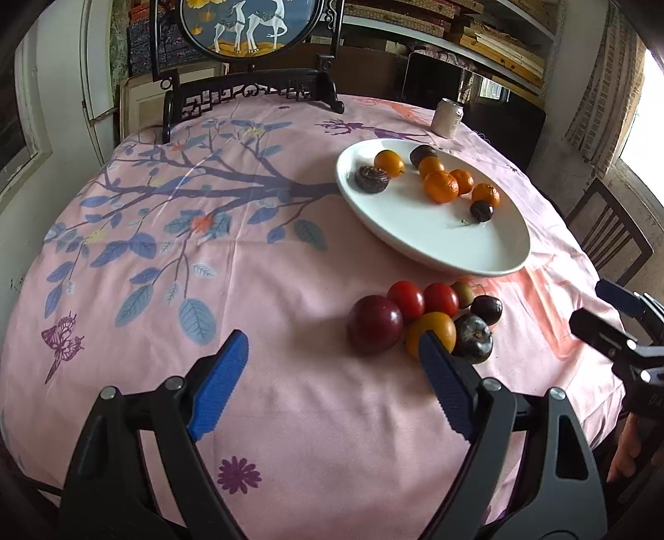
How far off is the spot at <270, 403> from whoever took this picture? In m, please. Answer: Close to 0.140 m.
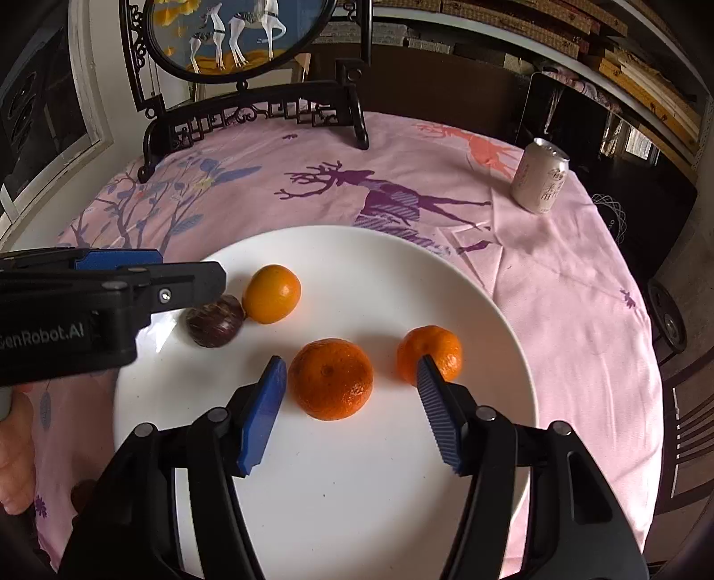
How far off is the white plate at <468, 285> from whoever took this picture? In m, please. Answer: Close to 0.170 m.
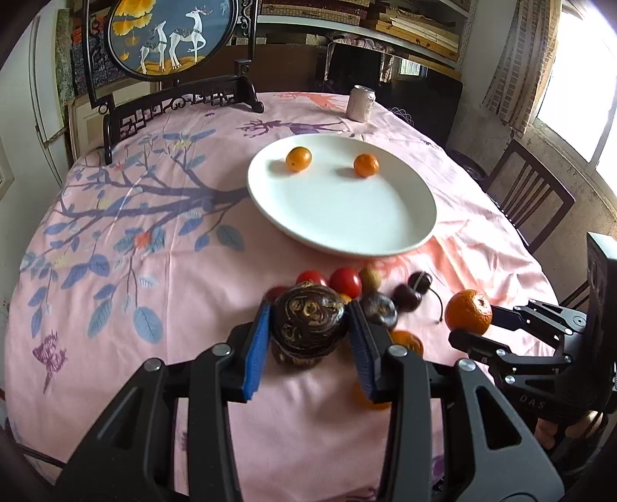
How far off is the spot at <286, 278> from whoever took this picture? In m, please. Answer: Close to 0.228 m.
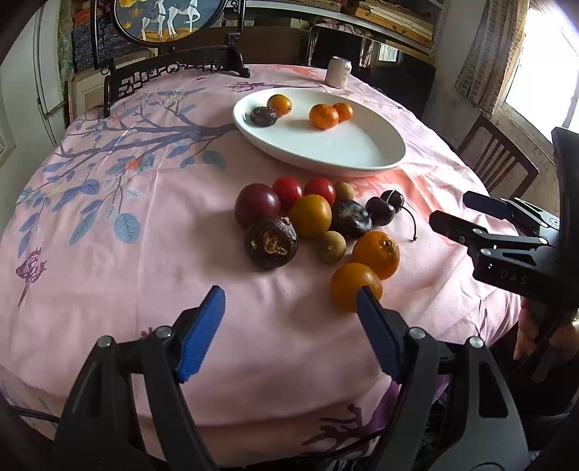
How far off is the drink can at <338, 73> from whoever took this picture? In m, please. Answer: Close to 0.484 m.
